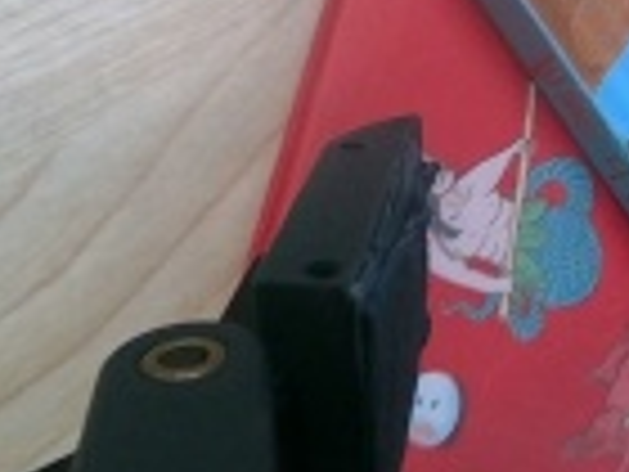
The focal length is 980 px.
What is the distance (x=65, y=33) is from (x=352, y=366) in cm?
7.8

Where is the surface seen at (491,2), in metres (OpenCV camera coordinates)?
(0.025, -0.033, 0.136)

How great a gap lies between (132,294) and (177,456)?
0.07 m

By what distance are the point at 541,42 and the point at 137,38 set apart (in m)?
0.06

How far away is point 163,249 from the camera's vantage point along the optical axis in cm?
13.7

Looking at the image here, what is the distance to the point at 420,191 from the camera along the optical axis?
0.331 ft

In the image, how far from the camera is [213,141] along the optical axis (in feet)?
0.46

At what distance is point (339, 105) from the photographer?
0.14m

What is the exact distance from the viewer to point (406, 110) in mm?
137

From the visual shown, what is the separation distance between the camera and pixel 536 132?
0.14m

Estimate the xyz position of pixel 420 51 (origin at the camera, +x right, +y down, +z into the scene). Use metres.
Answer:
(0.015, -0.026, 0.138)

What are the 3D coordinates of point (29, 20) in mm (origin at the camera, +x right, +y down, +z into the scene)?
(-36, -28, 136)

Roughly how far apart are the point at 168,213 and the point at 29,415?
30mm

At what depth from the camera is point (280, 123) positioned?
143mm

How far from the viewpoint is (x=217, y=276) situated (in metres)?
0.14

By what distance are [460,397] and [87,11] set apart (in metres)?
0.07

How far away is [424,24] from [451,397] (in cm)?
5.3

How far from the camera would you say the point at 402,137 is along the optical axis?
4.08 inches
